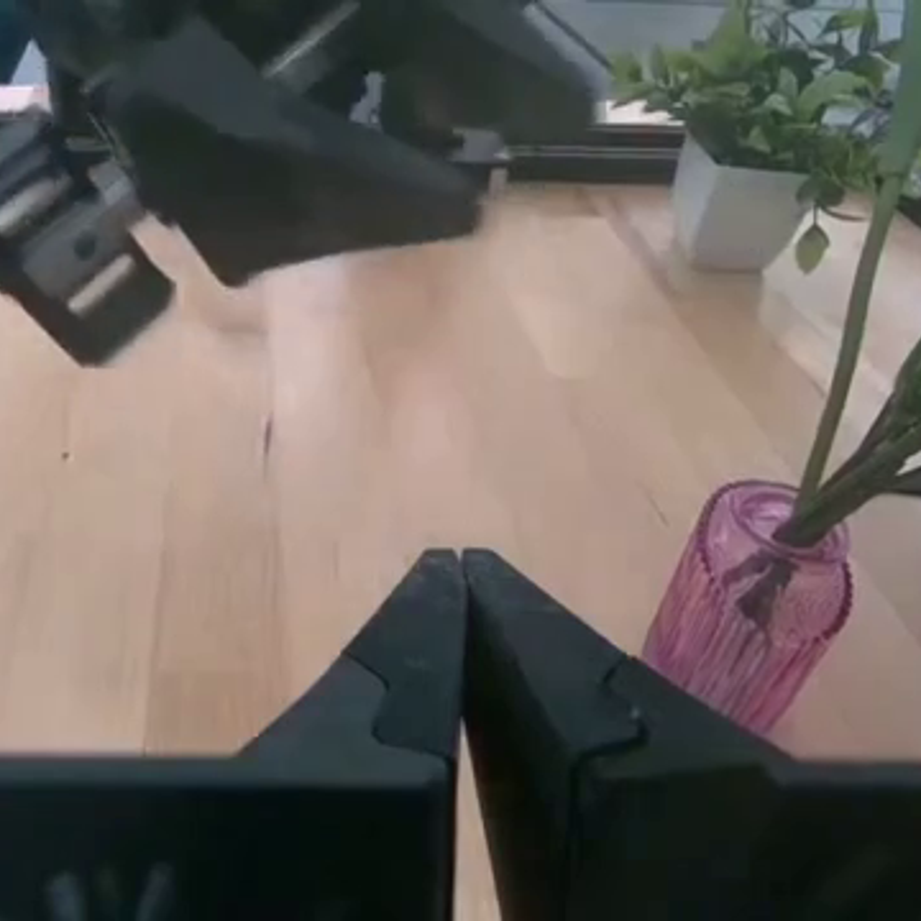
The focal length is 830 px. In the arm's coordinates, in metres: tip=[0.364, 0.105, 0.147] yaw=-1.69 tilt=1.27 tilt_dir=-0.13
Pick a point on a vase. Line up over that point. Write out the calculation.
Vase: at (745, 602)
Spot straight below the gripper: below the picture
Gap right in the picture ≈ 0.095 m
Gap up in the picture ≈ 0.083 m
Picture right, in the arm's axes = (cos(yaw), sin(yaw)) = (cos(-1.69), sin(-1.69)) = (-0.119, -0.993)
Picture up, in the arm's axes = (-sin(yaw), cos(yaw)) = (0.993, -0.119)
Move = gap right × picture right + gap up × picture up = 0.095 × (-0.119, -0.993) + 0.083 × (0.993, -0.119) = (0.071, -0.104) m
Target = tip + move = (0.364, 0.105) + (0.071, -0.104) = (0.435, 0.001) m
Distance to move = √(0.071² + (-0.104)²) = 0.126 m
Already lined up (within 0.02 m)? 0.126 ≥ 0.02, so no
